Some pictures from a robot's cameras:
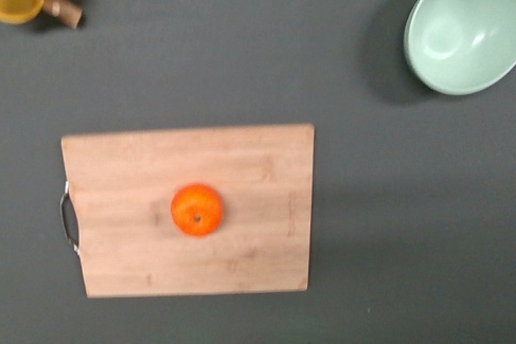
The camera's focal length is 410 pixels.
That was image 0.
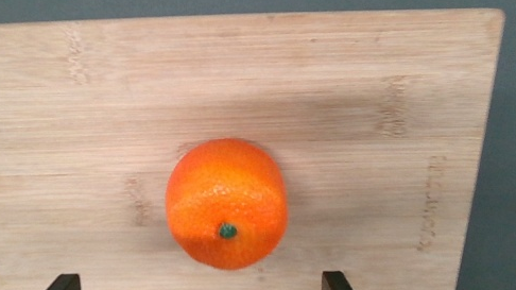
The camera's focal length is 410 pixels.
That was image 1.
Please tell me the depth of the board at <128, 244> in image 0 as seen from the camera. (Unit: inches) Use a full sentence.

The board at <128, 244> in image 0 appears at a camera distance of 23.1 inches.

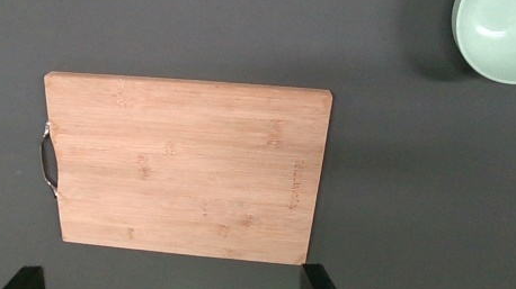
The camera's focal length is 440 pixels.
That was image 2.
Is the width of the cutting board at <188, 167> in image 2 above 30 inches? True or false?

false

